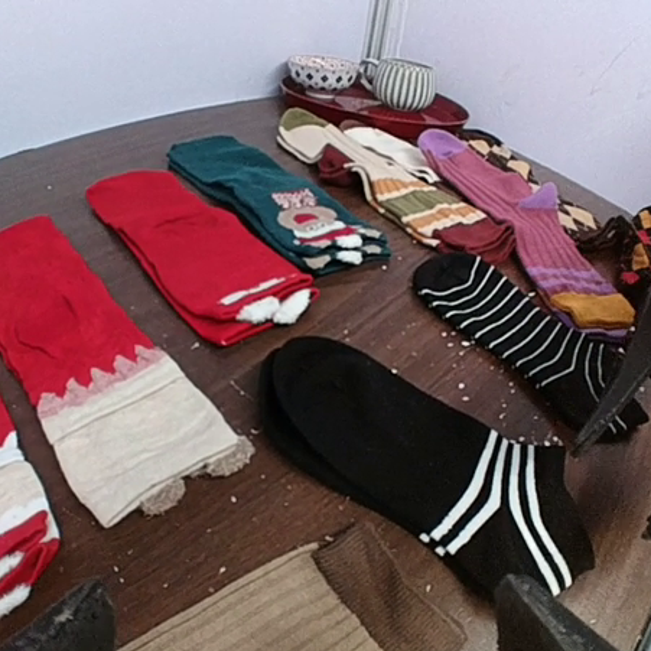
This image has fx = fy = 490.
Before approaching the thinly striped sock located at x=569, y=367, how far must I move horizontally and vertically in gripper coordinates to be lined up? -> right: 6.9 inches, then down: 1.6 inches
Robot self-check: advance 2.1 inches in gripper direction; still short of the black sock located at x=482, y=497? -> yes
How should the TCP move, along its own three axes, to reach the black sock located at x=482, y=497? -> right: 3.4 inches, then down: 2.6 inches, then forward: 4.3 inches
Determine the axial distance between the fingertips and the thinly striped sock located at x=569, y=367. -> 8.0 inches
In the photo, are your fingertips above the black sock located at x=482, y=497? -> no
